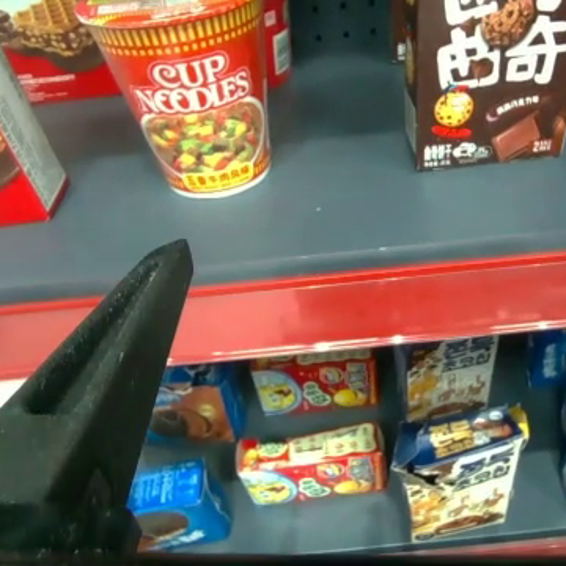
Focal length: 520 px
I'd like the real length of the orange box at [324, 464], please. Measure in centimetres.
15.6 cm
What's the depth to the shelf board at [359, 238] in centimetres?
27.3 cm
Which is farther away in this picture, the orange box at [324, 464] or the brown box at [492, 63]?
the orange box
